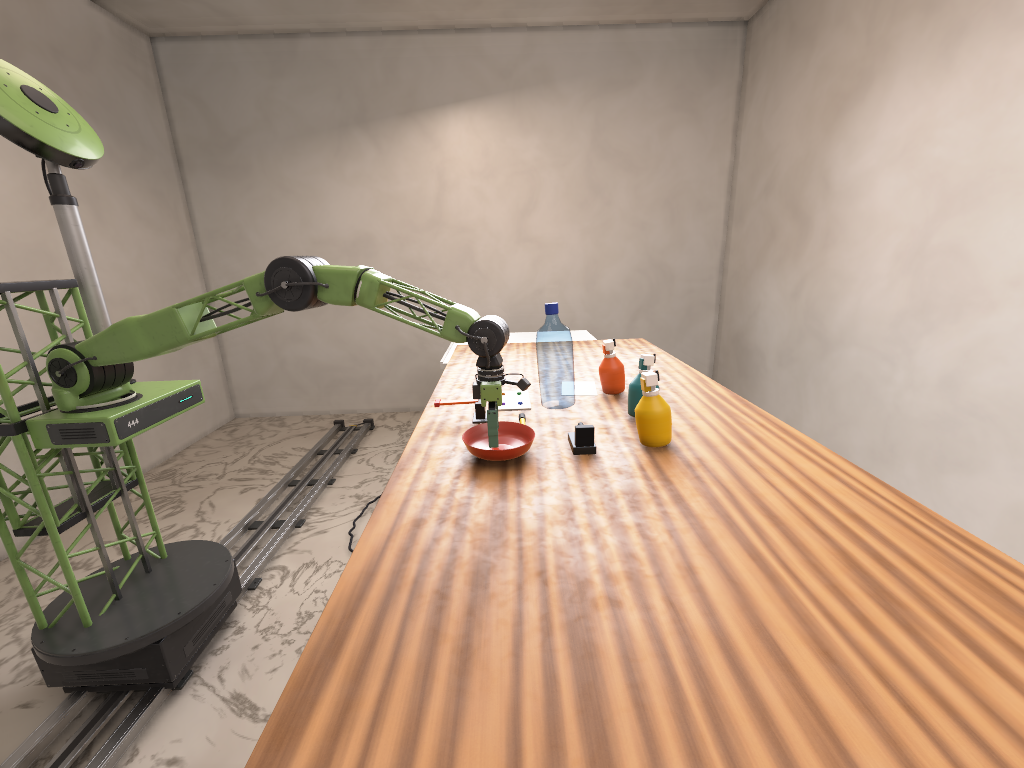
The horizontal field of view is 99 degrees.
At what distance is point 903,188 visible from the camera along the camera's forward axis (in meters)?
1.865

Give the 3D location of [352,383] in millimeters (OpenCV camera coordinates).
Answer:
(-1313, -4, 3616)

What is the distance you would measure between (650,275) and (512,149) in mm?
1389

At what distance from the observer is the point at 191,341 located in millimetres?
1085

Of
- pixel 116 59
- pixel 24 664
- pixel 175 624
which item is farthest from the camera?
pixel 116 59

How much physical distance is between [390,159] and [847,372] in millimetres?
3139

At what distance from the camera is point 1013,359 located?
1.484 meters

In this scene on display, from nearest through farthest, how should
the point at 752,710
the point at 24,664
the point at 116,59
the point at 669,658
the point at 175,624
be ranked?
the point at 752,710 < the point at 669,658 < the point at 175,624 < the point at 24,664 < the point at 116,59

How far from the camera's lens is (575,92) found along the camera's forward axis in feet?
10.034

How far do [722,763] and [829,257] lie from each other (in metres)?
2.579

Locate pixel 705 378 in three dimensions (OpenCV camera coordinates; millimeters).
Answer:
(773, -22, 1754)

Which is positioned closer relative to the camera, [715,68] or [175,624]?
[175,624]

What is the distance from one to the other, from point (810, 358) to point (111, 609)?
10.532 feet

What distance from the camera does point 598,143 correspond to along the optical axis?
3152 mm

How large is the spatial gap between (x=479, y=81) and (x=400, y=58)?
1.799 feet

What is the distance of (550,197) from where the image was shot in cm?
324.7

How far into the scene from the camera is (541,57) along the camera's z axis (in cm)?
299.5

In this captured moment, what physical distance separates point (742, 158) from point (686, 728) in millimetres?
3566

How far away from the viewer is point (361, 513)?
2.215 m

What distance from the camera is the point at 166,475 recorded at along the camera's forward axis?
8.894 feet

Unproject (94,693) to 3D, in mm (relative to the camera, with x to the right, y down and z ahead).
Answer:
(-1259, 933, 1325)

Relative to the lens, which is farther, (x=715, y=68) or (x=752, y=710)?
(x=715, y=68)
